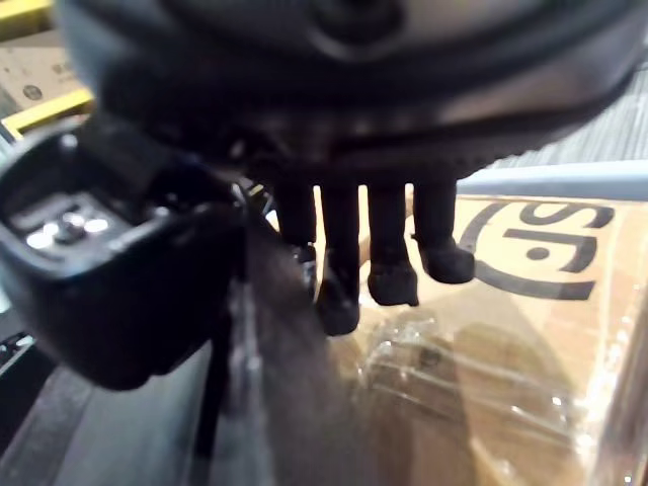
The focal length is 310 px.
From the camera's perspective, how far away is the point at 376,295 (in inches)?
4.17

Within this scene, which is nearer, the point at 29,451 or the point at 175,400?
the point at 175,400

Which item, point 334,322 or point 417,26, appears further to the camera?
point 334,322

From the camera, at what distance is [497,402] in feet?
0.332

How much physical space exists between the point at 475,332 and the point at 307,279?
73 millimetres

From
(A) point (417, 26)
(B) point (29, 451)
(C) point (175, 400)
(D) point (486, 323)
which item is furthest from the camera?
(D) point (486, 323)

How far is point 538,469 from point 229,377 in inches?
3.49

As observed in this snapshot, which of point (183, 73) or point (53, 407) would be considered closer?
point (183, 73)

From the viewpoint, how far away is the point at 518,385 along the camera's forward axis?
10.3cm

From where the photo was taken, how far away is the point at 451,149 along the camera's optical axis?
0.198 feet

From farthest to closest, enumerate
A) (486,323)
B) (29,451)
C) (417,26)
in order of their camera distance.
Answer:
(486,323), (29,451), (417,26)

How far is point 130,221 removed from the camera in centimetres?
5.2

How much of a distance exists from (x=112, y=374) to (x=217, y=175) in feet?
0.132

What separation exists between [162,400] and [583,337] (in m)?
0.130

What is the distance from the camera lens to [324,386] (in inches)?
2.63

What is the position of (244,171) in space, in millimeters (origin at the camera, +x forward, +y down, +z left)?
(65, -16, 18)

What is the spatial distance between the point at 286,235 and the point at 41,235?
0.069 meters

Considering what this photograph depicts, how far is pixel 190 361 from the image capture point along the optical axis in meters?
0.066

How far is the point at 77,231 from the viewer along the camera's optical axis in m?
0.048

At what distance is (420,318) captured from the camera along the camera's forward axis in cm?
13.6

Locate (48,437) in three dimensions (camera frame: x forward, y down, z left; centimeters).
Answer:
(9.3, 5.8, 8.8)

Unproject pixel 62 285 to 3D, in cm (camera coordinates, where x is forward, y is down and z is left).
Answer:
(4.4, 0.5, 3.8)
